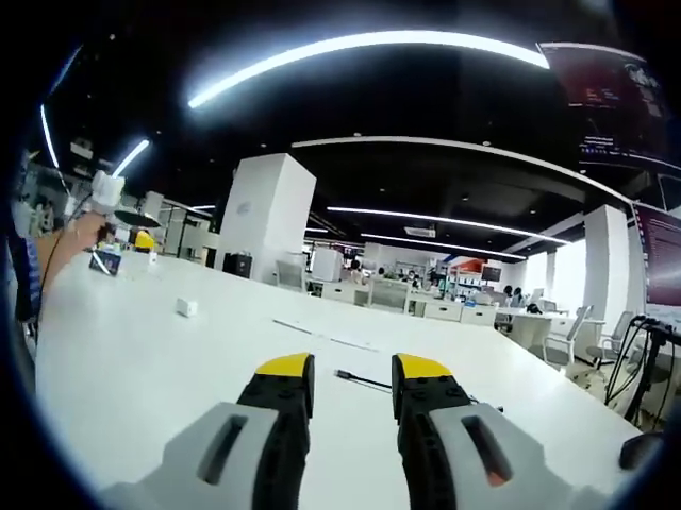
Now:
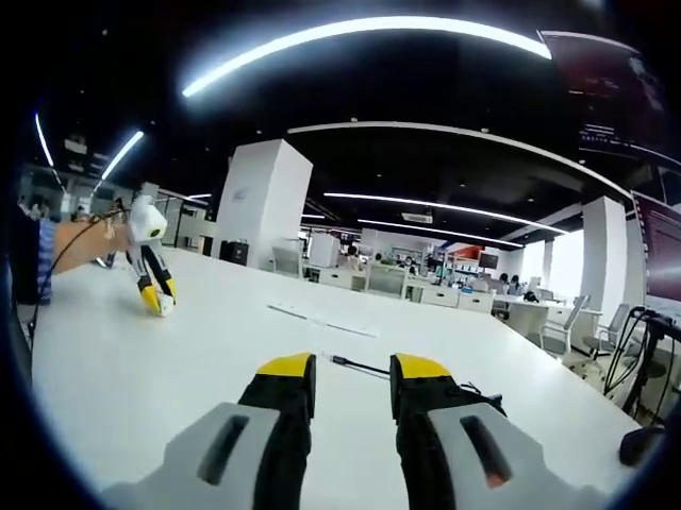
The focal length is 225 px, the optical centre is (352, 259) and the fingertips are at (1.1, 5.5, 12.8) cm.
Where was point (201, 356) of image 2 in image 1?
[204, 366]
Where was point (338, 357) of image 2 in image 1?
[343, 371]
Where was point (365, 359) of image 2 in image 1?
[368, 373]
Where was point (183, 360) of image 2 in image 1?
[185, 369]
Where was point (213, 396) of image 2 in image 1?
[212, 400]
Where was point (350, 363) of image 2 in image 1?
[353, 377]
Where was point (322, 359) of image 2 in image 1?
[326, 372]
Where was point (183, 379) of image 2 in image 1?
[185, 388]
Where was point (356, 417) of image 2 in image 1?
[359, 428]
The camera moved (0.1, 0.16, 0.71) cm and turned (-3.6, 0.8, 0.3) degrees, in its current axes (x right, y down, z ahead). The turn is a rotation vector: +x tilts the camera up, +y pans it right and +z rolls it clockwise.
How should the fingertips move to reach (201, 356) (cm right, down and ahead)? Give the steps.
In image 1: (204, 366)
Lens distortion: too large to triangulate
Estimated depth ≈ 23.0 cm
Right of the camera ≈ -20.1 cm
Down from the camera ≈ 13.0 cm
From the fingertips = (right, down, depth) - fingertips = (-20.1, 13.0, 23.0) - (1.1, 5.5, 12.8) = (-21.2, 7.5, 10.2) cm
Is that point where the fingertips would close? no
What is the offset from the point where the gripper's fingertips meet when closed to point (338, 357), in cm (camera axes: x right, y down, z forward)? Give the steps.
In image 1: (343, 371)
Lens distortion: small
With the camera's turn undone = (343, 371) rotated by (3.6, -0.8, -0.3) degrees = (341, 354)
Parallax in x = 341 - 338 = 3 px, too small to triangulate
Estimated depth ≈ 32.8 cm
Right of the camera ≈ -2.1 cm
Down from the camera ≈ 15.4 cm
From the fingertips = (right, down, depth) - fingertips = (-2.1, 15.4, 32.8) - (1.1, 5.5, 12.8) = (-3.2, 9.9, 20.0) cm
Is that point where the fingertips would close? no
